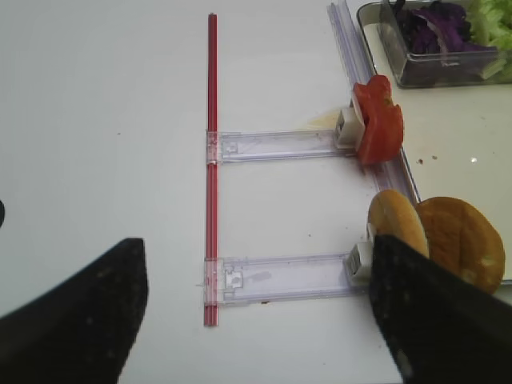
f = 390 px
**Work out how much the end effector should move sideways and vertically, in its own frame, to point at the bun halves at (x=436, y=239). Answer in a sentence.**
The gripper should go 131 millimeters to the right and 80 millimeters down.

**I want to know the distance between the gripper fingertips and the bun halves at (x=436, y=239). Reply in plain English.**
Distance from the fingertips to the bun halves at (x=436, y=239): 212 millimeters.

